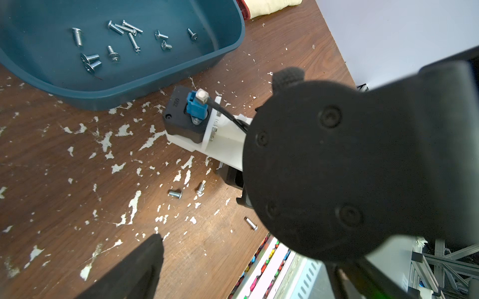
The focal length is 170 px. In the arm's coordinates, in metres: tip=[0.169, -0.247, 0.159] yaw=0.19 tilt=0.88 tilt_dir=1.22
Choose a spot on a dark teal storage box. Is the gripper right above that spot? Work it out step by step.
Dark teal storage box: at (45, 67)
Going straight down, the gripper lands at: (181, 214)
Error right in the picture: about -0.146 m
Error up in the picture: about 0.140 m
Picture right, in the arm's axes = (cos(yaw), sin(yaw)) = (cos(0.19), sin(0.19)) = (0.982, 0.189)
Picture up, in the arm's axes = (-sin(yaw), cos(yaw)) = (-0.189, 0.982)
Move = error right * picture right + error up * picture up = -0.146 * (0.982, 0.189) + 0.140 * (-0.189, 0.982) = (-0.170, 0.110) m
Goal = tip + move = (0.169, -0.247) + (-0.170, 0.110) = (-0.001, -0.137) m
Distance to move = sqrt((-0.170)^2 + 0.110^2) = 0.202 m
Lined up (within 0.02 m)? 0.202 >= 0.02, so no
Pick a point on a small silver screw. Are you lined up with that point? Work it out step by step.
Small silver screw: at (77, 31)
Going straight down, the gripper lands at: (181, 214)
Error right in the picture: about -0.130 m
Error up in the picture: about 0.188 m
Picture right, in the arm's axes = (cos(yaw), sin(yaw)) = (cos(0.19), sin(0.19)) = (0.982, 0.189)
Picture up, in the arm's axes = (-sin(yaw), cos(yaw)) = (-0.189, 0.982)
Move = error right * picture right + error up * picture up = -0.130 * (0.982, 0.189) + 0.188 * (-0.189, 0.982) = (-0.163, 0.160) m
Goal = tip + move = (0.169, -0.247) + (-0.163, 0.160) = (0.006, -0.087) m
Distance to move = sqrt((-0.163)^2 + 0.160^2) = 0.228 m
Lined up (within 0.02 m)? 0.228 >= 0.02, so no
